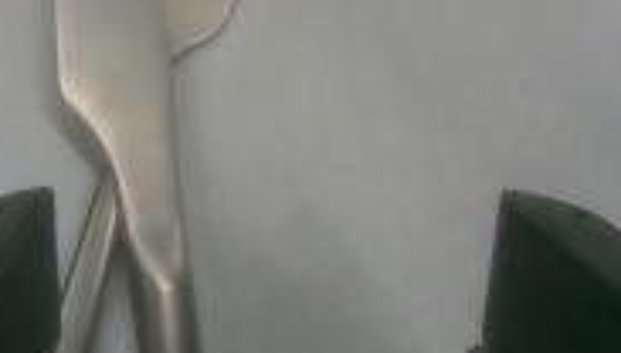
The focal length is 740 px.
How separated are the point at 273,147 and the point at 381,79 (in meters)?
0.026

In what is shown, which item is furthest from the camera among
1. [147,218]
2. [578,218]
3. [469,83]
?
[469,83]

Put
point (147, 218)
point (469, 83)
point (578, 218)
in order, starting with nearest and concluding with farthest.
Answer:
point (578, 218) < point (147, 218) < point (469, 83)

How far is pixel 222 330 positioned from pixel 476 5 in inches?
3.25

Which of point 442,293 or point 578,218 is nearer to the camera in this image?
point 578,218

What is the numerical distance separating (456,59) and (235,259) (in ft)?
0.195

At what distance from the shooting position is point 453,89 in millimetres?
151

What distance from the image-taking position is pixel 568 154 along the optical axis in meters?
0.153

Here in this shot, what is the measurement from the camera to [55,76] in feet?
0.454

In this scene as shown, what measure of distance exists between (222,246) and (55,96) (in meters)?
0.043

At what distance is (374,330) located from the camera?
14.1 centimetres

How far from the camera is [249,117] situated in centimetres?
14.4

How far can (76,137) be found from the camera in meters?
0.137

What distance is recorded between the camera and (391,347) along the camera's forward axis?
0.141m

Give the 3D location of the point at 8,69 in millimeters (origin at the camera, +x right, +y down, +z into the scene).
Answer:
(-59, -21, 137)

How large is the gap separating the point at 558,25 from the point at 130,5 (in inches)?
3.37

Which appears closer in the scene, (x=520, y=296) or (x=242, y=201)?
(x=520, y=296)

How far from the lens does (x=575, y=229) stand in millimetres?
89

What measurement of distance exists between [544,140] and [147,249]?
81 mm

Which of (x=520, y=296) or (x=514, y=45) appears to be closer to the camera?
(x=520, y=296)

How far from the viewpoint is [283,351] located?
0.138 metres

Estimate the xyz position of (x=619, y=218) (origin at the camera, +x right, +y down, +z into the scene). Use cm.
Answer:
(5.9, 0.8, 15.3)

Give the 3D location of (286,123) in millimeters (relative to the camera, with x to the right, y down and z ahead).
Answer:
(-5, -10, 145)
